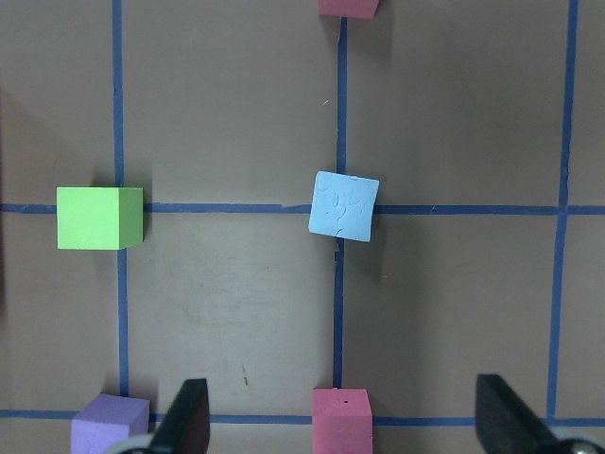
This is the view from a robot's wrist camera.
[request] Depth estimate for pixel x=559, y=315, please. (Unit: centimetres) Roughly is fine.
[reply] 48 centimetres or so.
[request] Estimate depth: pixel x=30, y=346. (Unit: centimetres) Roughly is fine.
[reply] Its depth is about 49 centimetres.
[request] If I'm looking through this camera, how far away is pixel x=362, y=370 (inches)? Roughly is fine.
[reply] Close to 19 inches.
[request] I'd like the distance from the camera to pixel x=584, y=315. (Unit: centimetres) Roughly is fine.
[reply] The camera is 48 centimetres from pixel x=584, y=315.
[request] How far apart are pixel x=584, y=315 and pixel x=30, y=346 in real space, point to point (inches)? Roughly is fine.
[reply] Best guess: 24 inches.
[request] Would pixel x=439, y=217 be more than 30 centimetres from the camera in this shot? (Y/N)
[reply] Y
